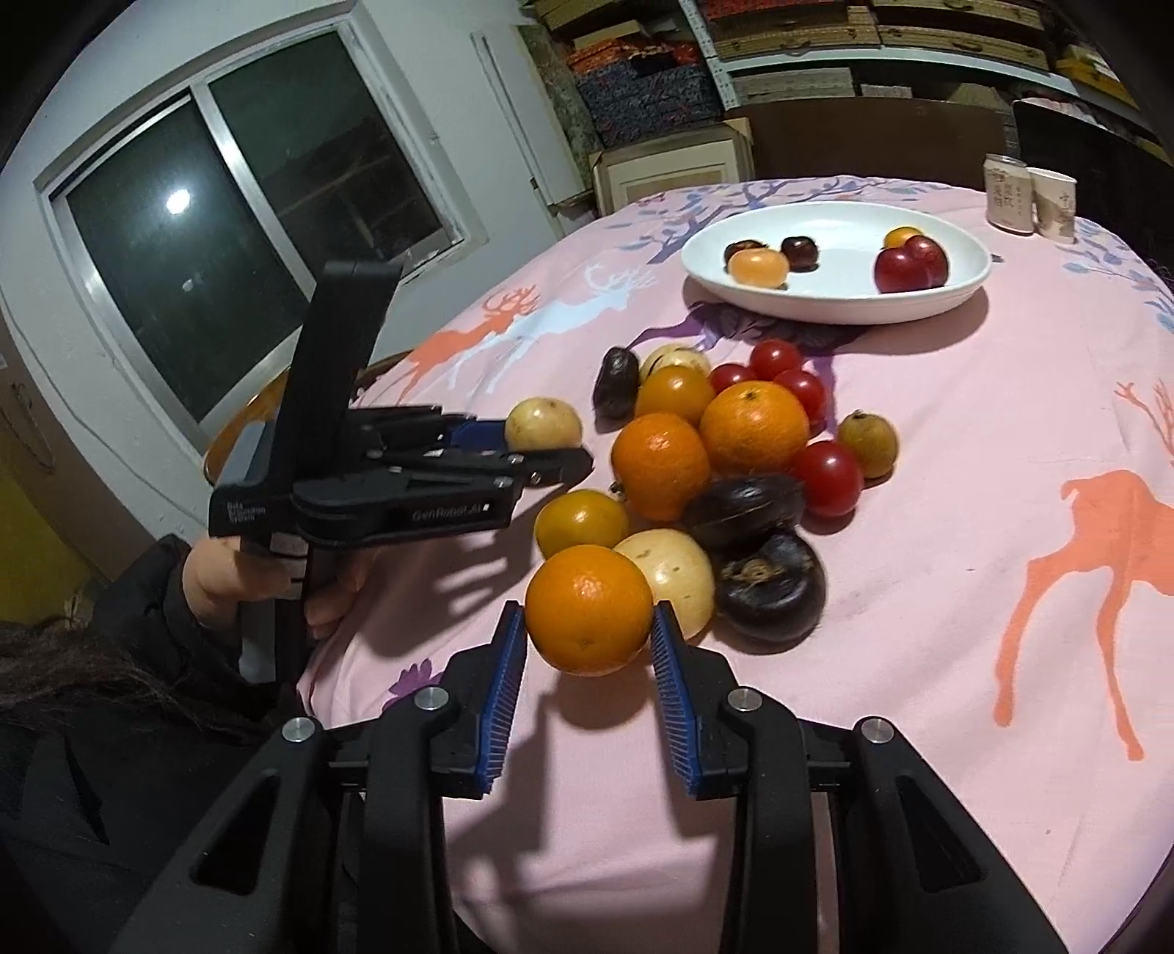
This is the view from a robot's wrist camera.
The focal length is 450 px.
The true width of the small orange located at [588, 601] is 3.2 cm.
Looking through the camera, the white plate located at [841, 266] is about 29.3 cm away.
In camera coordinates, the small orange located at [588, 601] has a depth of 10.6 cm.
